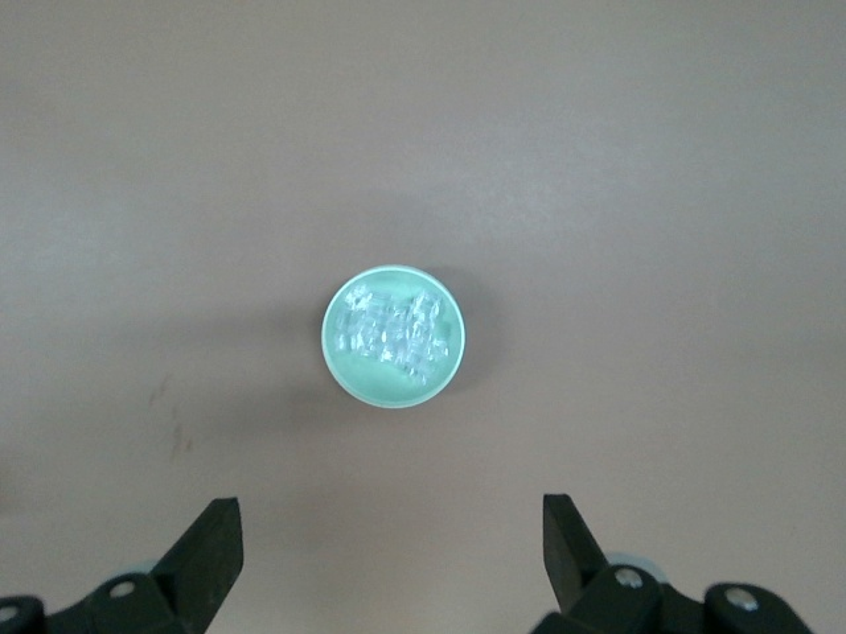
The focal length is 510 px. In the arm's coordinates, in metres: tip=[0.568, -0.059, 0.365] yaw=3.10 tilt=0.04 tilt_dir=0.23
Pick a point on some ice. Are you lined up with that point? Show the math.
Ice: pixel (393, 332)
Going straight down, the gripper lands at: (424, 334)
Error right in the image ≈ -0.031 m
Error up in the image ≈ 0.003 m
Image right, in the arm's axes = (cos(yaw), sin(yaw)) = (cos(3.10), sin(3.10)) = (-0.999, 0.042)
Image up, in the arm's axes = (-sin(yaw), cos(yaw)) = (-0.042, -0.999)
Move = error right × image right + error up × image up = -0.031 × (-0.999, 0.042) + 0.003 × (-0.042, -0.999) = (0.031, -0.004) m
Goal = tip + move = (0.568, -0.059) + (0.031, -0.004) = (0.599, -0.063) m
Distance to move = √(0.031² + (-0.004)²) = 0.031 m
Lined up (within 0.02 m)? 0.031 ≥ 0.02, so no
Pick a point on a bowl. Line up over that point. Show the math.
Bowl: pixel (340, 366)
Going straight down, the gripper lands at: (424, 334)
Error right in the image ≈ -0.082 m
Error up in the image ≈ -0.027 m
Image right, in the arm's axes = (cos(yaw), sin(yaw)) = (cos(3.10), sin(3.10)) = (-0.999, 0.042)
Image up, in the arm's axes = (-sin(yaw), cos(yaw)) = (-0.042, -0.999)
Move = error right × image right + error up × image up = -0.082 × (-0.999, 0.042) + (-0.027) × (-0.042, -0.999) = (0.083, 0.024) m
Goal = tip + move = (0.568, -0.059) + (0.083, 0.024) = (0.651, -0.035) m
Distance to move = √(0.083² + 0.024²) = 0.086 m
Lined up before moving (within 0.02 m)? 0.086 ≥ 0.02, so no
